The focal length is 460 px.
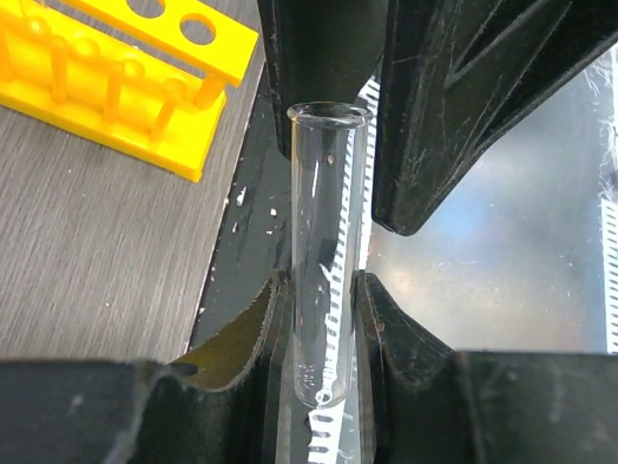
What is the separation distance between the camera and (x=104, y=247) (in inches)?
12.46

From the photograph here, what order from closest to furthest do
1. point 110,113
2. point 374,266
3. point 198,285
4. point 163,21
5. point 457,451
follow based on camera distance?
point 457,451 → point 163,21 → point 110,113 → point 198,285 → point 374,266

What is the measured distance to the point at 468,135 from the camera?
10.2 cm

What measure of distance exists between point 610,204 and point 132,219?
0.580 metres

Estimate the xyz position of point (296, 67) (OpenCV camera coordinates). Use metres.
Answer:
(-0.003, -0.042, 0.119)

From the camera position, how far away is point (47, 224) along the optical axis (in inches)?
11.99

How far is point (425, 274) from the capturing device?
426 mm

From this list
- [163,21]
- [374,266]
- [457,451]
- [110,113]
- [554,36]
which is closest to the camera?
[457,451]

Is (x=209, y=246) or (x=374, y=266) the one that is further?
(x=374, y=266)

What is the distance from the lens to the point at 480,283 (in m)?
0.452

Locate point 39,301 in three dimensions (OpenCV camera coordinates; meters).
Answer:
(-0.166, 0.043, 0.294)

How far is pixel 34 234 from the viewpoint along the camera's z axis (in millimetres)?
301

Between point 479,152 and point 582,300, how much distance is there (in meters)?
0.502

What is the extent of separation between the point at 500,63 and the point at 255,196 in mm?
289

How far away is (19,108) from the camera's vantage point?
12.12 inches

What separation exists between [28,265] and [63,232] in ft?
0.091

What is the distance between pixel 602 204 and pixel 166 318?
0.548 metres

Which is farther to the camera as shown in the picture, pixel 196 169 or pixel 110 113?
pixel 196 169

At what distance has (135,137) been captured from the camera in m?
0.327

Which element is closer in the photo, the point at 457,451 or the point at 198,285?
the point at 457,451

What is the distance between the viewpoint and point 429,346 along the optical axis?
0.270ft

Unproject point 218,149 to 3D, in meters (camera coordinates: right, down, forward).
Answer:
(-0.071, -0.065, 0.368)

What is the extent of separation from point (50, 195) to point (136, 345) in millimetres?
113
